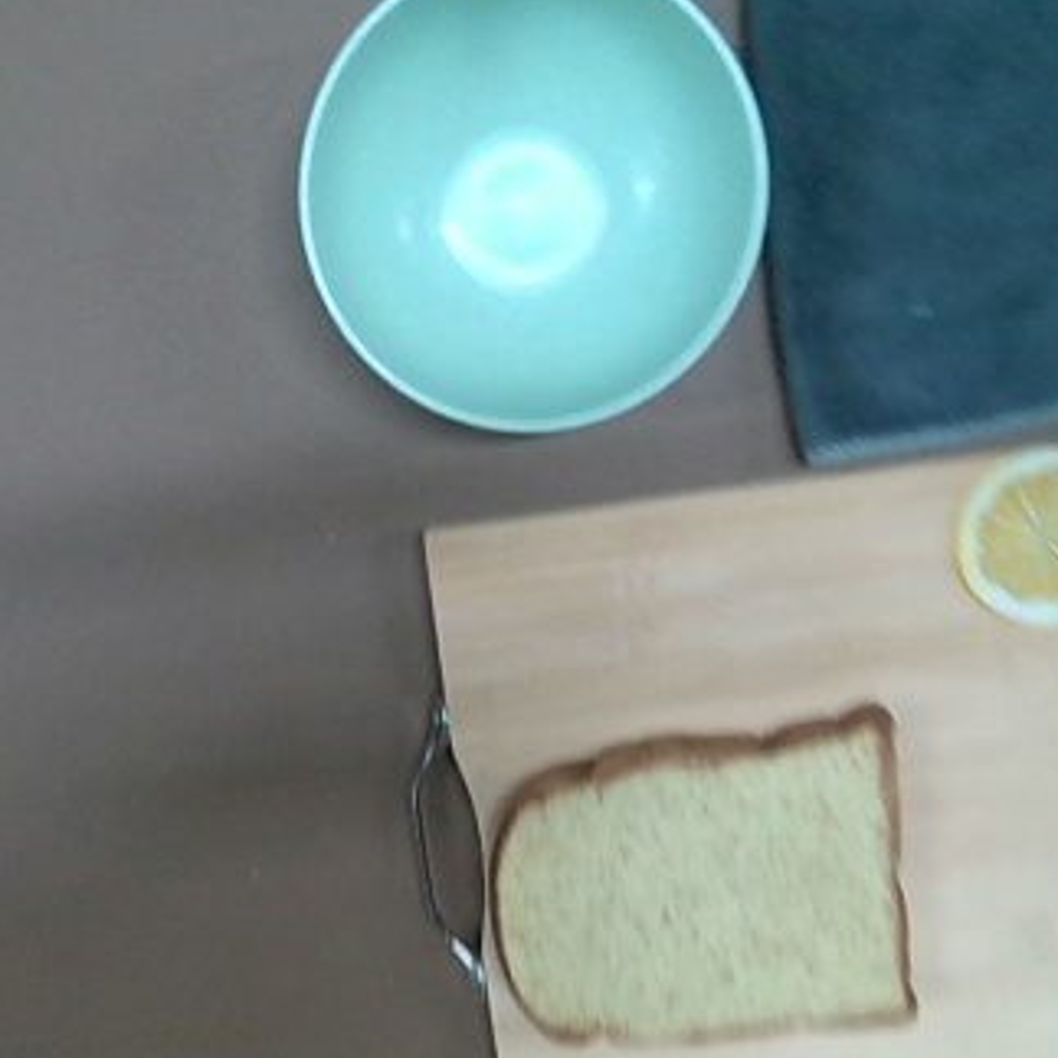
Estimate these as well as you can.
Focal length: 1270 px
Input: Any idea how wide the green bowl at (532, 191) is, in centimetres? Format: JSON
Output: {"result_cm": 13.5}
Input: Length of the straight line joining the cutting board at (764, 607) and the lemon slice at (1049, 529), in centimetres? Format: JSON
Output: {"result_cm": 9.5}
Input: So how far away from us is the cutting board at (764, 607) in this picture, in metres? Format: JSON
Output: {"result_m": 0.432}
